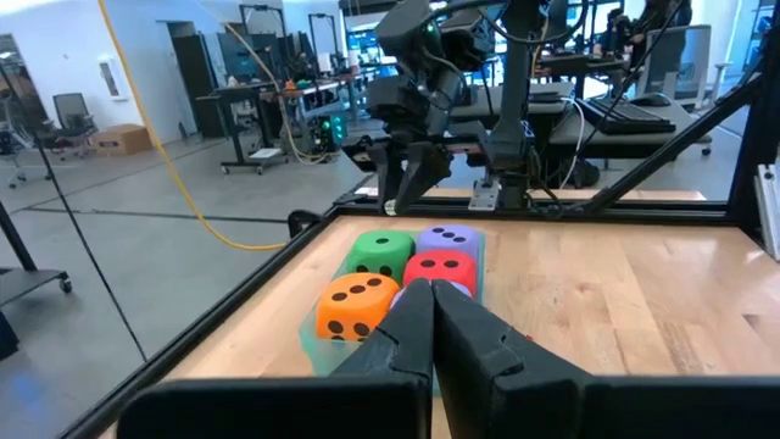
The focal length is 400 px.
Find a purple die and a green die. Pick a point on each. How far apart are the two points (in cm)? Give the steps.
Purple die: at (447, 237), depth ≈ 54.0 cm
Green die: at (383, 248), depth ≈ 51.8 cm
Difference across the image ≈ 8.8 cm
Depth difference = 54.0 − 51.8 = 2.2 cm
Distance = √(difference across the image² + depth difference²) = √(8.8² + 2.2²) = 9.1 cm
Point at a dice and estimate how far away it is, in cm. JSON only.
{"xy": [356, 299], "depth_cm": 41.2}
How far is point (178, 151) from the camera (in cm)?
576.4
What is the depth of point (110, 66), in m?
5.63
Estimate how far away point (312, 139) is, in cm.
510.6
